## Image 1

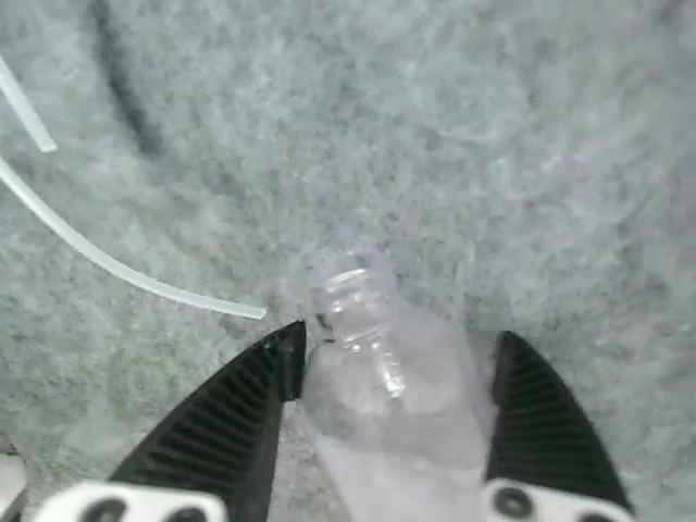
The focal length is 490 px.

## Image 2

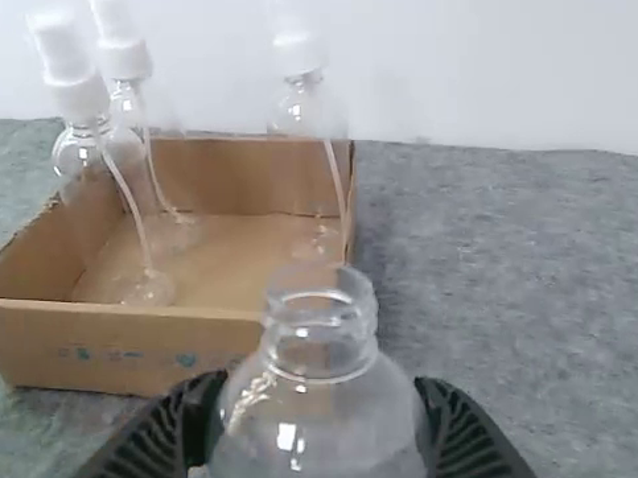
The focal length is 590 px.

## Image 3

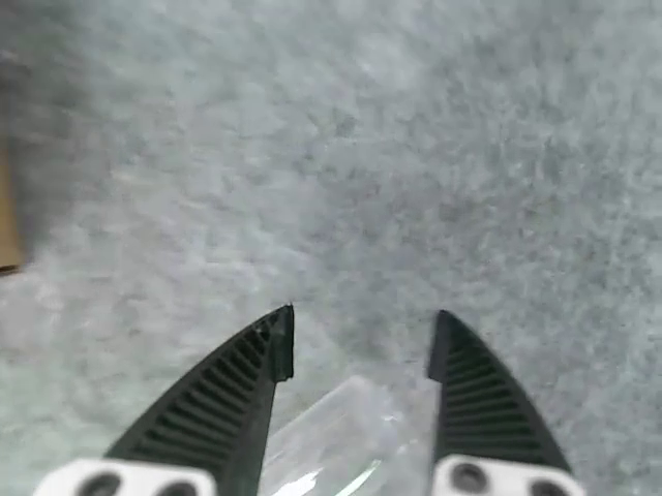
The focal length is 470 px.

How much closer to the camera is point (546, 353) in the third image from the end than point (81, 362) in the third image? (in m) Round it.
0.02 m
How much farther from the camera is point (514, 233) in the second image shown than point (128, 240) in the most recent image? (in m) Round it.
0.22 m
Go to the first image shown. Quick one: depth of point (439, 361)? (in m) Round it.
0.12 m
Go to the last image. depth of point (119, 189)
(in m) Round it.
0.15 m
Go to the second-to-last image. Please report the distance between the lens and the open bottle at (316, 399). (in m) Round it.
0.11 m
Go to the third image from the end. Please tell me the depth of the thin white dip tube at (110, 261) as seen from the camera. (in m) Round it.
0.13 m
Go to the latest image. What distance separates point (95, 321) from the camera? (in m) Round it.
0.15 m
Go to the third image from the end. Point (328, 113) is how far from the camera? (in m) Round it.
0.11 m
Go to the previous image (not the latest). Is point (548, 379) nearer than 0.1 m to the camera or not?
no
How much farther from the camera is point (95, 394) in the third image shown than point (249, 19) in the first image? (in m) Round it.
0.04 m
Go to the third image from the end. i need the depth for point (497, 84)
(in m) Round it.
0.10 m
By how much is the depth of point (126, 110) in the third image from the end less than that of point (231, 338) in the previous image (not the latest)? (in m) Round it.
0.12 m
